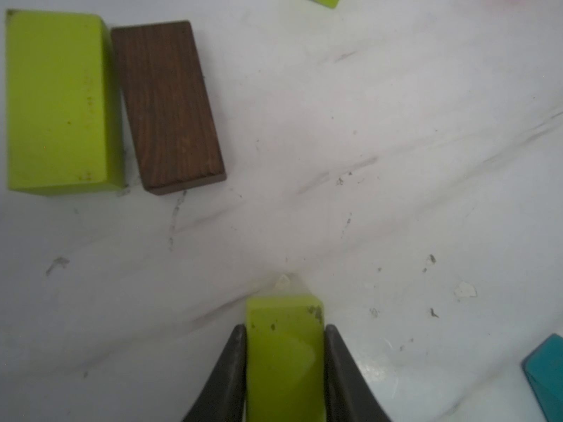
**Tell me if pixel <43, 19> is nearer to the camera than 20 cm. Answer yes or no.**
yes

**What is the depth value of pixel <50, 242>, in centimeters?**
9.3

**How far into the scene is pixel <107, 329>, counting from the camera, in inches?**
3.7

